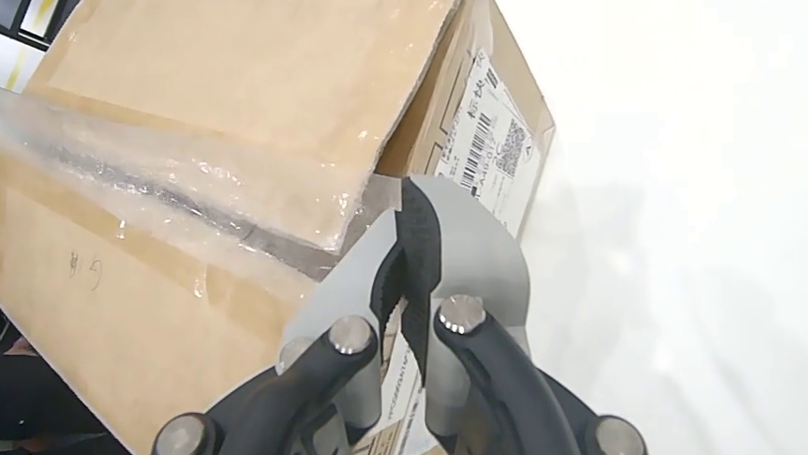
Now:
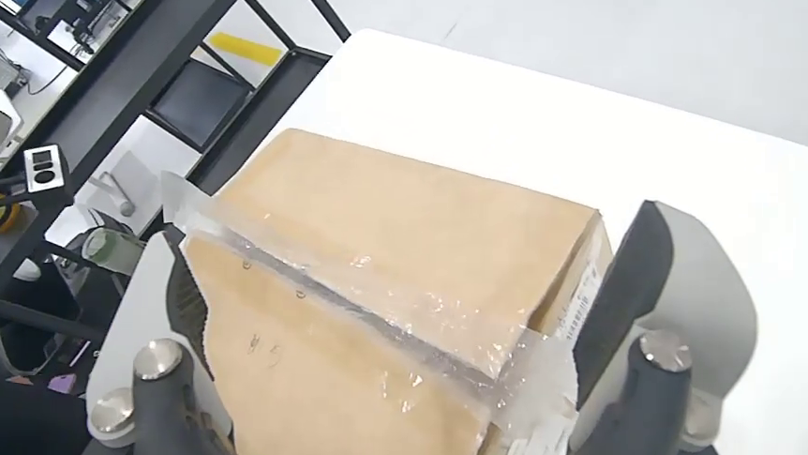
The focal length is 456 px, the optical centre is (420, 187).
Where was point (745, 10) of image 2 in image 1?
out of view
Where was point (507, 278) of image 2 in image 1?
[345, 97]
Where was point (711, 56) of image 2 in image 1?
out of view
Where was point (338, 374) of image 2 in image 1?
[165, 282]
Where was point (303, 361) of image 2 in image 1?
[126, 274]
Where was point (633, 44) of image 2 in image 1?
out of view
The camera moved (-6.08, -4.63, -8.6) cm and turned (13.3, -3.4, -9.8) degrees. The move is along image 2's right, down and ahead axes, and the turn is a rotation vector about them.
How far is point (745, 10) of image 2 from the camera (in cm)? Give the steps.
Match in image 1: out of view, so can't triangulate
Depth ≈ 108.8 cm
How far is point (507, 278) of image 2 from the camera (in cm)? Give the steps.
Match in image 1: (345, 97)
Lens distortion: small
Without the rotation = (345, 97) rotated by (-13.3, 3.4, 9.8) degrees = (381, 195)
Parallax in x = 381 − 507 = -126 px
Pixels from centre = 381 − 420 = -39 px
Depth = (focal length × move right − pixels from centre × move ahead) ÷ parallax = (456 × (-6.08) − (-39) × (-8.6)) ÷ (-126) = (-2772.48 − 335.4) ÷ (-126) = -3107.88 ÷ (-126) = 24.7 cm
